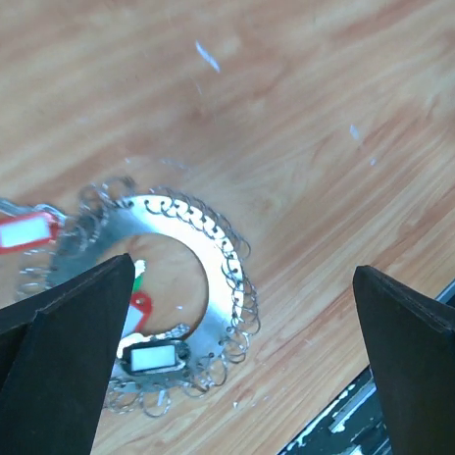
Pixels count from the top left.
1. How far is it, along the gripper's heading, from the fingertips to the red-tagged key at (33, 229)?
Measured along the approach axis, the fingertips are short of the red-tagged key at (33, 229) by 7.4 centimeters.
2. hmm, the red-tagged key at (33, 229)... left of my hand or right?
To reach the red-tagged key at (33, 229), the hand has to go left.
